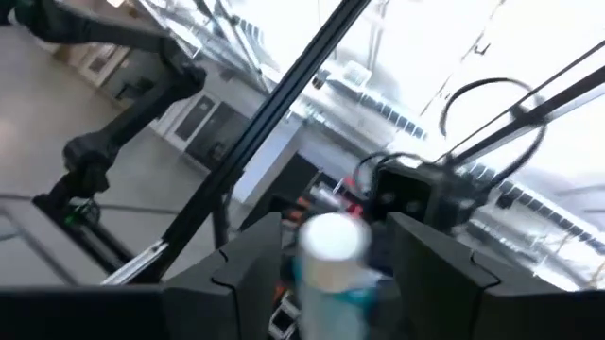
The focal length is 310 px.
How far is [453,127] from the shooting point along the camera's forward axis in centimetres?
358.1

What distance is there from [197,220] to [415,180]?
1.407ft

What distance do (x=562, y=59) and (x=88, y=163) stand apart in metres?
3.129

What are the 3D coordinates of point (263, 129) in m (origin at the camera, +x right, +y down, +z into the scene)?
(-0.074, -0.075, 0.549)

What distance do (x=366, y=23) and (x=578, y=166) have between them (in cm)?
267.0

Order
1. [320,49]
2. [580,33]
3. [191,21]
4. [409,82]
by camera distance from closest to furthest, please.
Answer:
1. [320,49]
2. [580,33]
3. [409,82]
4. [191,21]

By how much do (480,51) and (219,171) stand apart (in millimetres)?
2986

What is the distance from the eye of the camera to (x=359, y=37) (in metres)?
3.502

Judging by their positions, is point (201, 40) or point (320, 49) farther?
point (201, 40)

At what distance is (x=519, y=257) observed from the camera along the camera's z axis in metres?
4.148

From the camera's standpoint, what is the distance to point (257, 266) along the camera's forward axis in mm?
72

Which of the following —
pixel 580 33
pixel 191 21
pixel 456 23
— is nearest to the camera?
pixel 580 33

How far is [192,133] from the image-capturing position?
487.2 centimetres

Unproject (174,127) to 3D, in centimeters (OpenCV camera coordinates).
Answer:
(-209.1, -71.7, 489.7)

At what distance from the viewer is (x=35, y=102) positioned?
3462mm

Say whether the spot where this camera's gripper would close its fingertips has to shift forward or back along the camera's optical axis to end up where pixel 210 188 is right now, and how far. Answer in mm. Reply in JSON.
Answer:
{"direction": "forward", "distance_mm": 430}

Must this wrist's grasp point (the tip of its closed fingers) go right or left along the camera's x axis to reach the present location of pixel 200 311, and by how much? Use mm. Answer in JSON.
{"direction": "left", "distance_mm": 25}

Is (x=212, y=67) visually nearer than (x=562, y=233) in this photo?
No

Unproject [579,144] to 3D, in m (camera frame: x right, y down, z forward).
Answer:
(2.667, -0.257, 2.919)

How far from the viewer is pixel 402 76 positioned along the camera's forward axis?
11.786ft

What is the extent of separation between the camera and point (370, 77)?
3.897m

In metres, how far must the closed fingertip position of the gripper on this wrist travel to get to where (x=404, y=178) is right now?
0.120

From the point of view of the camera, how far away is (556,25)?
7.203 feet

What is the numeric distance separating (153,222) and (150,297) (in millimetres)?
3480

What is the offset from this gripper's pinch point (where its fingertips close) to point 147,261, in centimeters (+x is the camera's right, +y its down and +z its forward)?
(-27.1, 13.1, 39.6)

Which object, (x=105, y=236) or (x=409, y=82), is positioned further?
(x=409, y=82)

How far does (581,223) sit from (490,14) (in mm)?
2898
